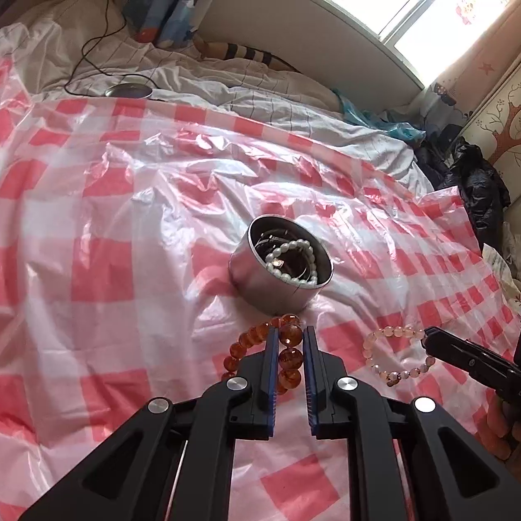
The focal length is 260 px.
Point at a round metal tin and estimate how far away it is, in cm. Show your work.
Position in the image: (277, 290)
Edges: (240, 241), (318, 293)
Span in the image = sqrt((318 - 240)^2 + (293 - 241)^2) = 94 px
Actual span ≈ 8.6 cm
Depth = focal length * actual span / span in the image = 260 * 8.6 / 94 = 23.8 cm
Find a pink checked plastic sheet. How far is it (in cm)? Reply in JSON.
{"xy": [82, 270], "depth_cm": 15.2}
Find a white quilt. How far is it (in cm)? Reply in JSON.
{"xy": [248, 95], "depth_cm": 54.6}
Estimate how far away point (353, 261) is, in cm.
35.5
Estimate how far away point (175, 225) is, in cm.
22.9
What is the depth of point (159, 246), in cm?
20.7
